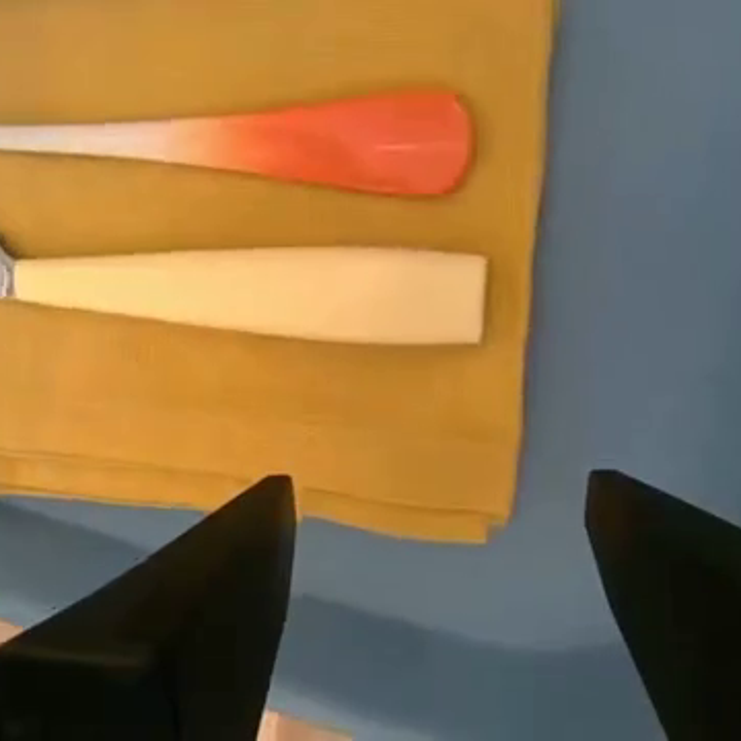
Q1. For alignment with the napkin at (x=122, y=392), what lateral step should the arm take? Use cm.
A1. 6.9 centimetres left

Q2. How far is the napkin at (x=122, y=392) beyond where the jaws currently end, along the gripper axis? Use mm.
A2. around 47 millimetres

